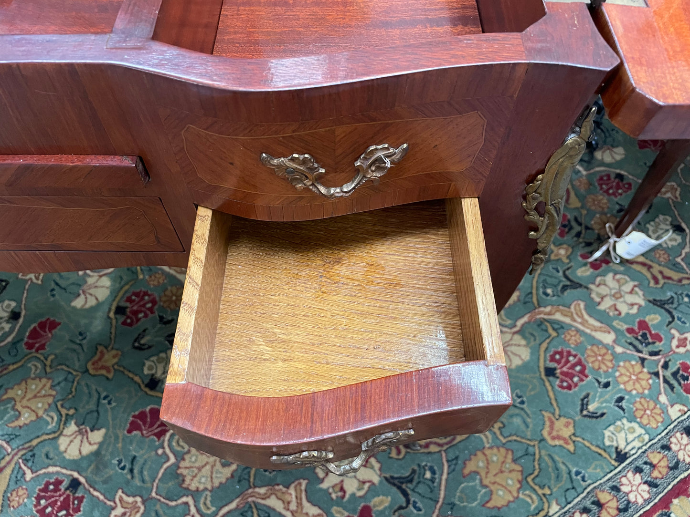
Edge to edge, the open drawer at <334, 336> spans 28.3 cm.
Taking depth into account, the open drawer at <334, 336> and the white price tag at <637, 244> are 47.1 cm apart.
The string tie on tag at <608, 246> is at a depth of 97.5 cm.
